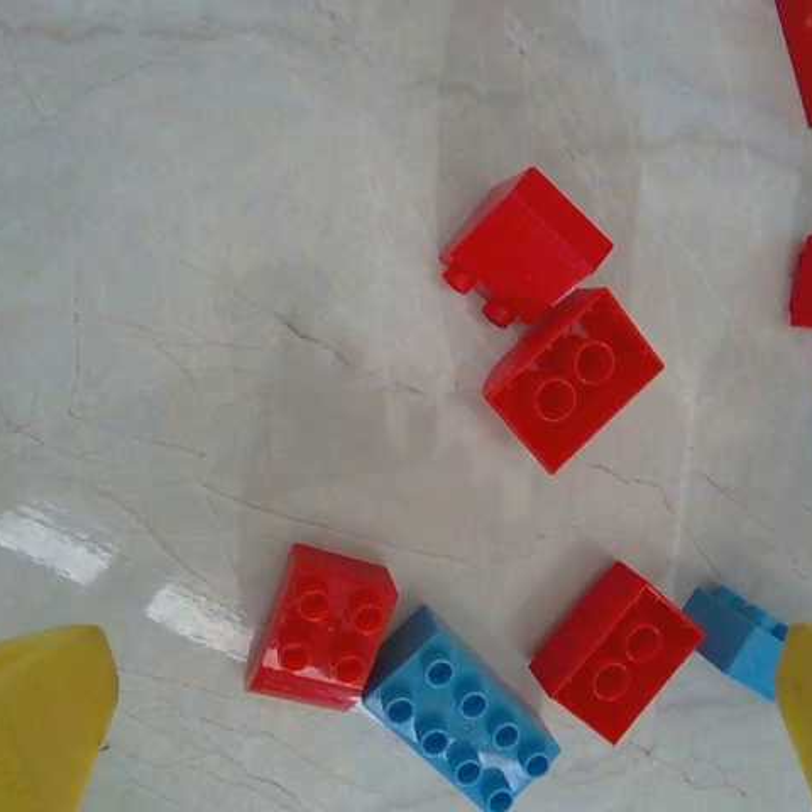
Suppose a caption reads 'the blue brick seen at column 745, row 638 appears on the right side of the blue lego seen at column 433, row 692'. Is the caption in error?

no

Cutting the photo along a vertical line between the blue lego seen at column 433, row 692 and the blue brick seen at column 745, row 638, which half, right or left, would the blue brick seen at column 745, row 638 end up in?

right

